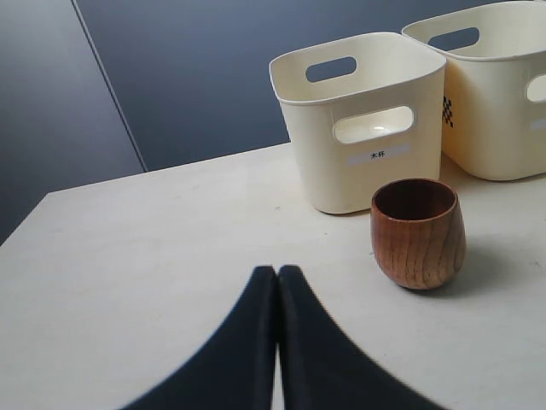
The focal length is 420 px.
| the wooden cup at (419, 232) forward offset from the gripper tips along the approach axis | 20.2 cm |
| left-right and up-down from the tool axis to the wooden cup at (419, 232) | 11.6 cm right / 8.1 cm down |
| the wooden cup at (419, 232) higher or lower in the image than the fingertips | higher |
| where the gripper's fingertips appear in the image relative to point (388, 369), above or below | above |
